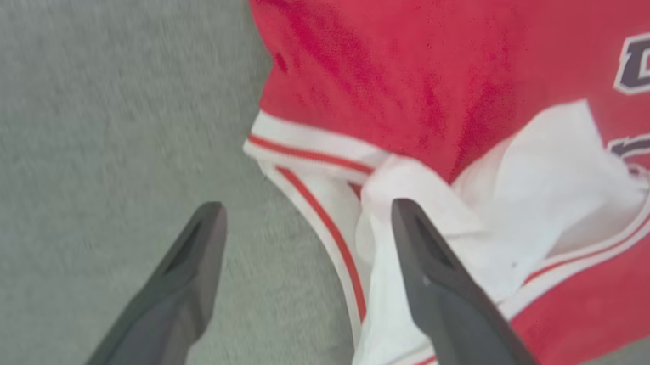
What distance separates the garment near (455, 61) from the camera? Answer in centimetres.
Approximately 16.0cm
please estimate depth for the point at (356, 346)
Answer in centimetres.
Approximately 20.3cm
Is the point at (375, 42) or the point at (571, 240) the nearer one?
The point at (375, 42)
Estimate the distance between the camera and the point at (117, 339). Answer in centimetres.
Approximately 6.8cm
